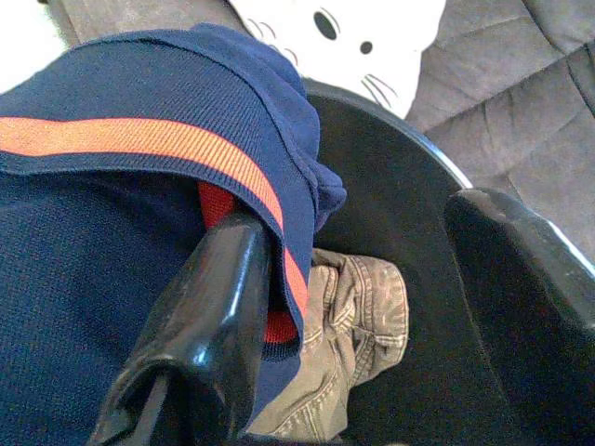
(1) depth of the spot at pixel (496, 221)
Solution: ~7.6 centimeters
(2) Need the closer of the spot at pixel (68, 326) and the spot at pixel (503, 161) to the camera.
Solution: the spot at pixel (68, 326)
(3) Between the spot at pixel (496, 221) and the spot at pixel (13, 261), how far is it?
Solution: ~10.1 centimeters
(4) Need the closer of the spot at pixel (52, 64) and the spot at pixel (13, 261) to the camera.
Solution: the spot at pixel (13, 261)
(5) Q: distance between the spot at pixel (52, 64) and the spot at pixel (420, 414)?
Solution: ~34.1 centimeters
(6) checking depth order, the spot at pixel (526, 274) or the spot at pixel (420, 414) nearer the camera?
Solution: the spot at pixel (526, 274)
